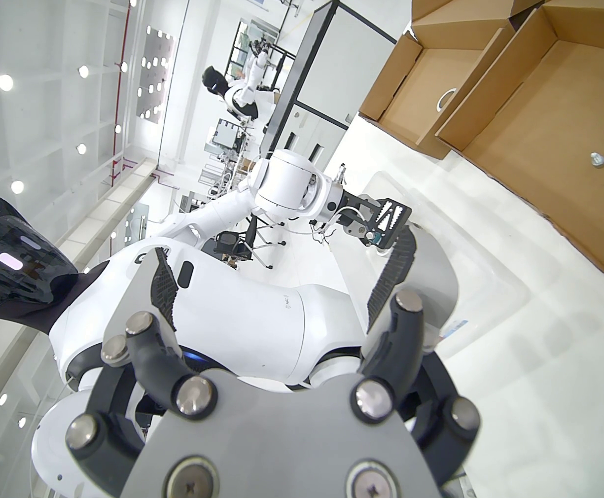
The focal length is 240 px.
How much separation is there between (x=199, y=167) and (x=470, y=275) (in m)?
6.64

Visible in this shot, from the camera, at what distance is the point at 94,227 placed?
15.300 feet

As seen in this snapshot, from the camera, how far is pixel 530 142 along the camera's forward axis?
12.53 inches

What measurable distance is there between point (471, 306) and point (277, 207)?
12.76 inches

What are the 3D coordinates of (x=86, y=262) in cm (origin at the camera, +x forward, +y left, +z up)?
(442.8, 439.1, -28.2)

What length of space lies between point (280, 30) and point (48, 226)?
5.87m

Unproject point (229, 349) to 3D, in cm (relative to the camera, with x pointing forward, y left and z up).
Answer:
(43.7, 13.9, -18.7)

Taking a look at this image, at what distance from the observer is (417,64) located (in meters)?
0.58

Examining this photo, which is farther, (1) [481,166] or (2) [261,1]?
(2) [261,1]

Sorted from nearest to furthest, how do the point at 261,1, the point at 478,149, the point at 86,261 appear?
the point at 478,149 → the point at 261,1 → the point at 86,261

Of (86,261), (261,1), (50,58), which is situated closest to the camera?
(50,58)

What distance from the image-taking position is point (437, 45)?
514 mm

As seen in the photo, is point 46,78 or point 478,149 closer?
point 478,149

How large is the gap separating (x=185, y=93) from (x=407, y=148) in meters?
6.22

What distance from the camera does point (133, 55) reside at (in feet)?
14.19

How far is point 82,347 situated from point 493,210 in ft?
2.15

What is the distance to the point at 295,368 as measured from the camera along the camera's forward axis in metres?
0.50

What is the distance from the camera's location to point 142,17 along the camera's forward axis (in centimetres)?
397.0

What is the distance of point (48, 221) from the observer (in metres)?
4.00

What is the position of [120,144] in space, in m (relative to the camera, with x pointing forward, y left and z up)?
(5.226, 4.431, 2.509)

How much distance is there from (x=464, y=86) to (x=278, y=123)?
791 mm

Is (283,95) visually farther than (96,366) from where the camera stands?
Yes

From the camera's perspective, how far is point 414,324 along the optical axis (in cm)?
7.0
